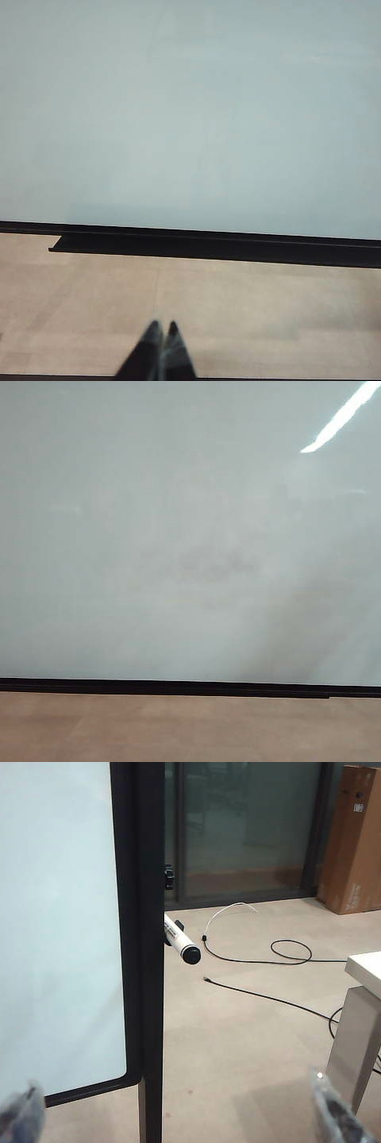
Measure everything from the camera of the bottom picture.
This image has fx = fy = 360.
teleop check: sideways distance from claw to the whiteboard @ <31, 921>? Use cm. Return JSON. Count right as positive.
Answer:
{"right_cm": -13.3}
Gripper pointing at the pen @ <180, 941> with under 3 centimetres of offset from its axis? Return JSON.
Answer:
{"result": false}
Is the whiteboard @ <31, 921> beyond where the jaws end up after a 7.7 centimetres advance along their pointing direction? Return JSON.
Answer:
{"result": true}
